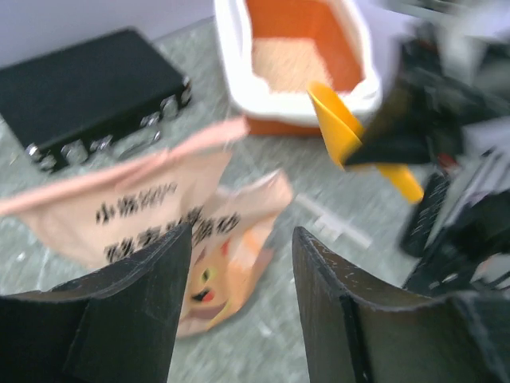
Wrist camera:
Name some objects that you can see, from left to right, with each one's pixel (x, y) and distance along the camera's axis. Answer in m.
black hard case: [89, 94]; 0.532 m
brown paper bag: [98, 219]; 0.238 m
white orange litter box: [340, 37]; 0.656 m

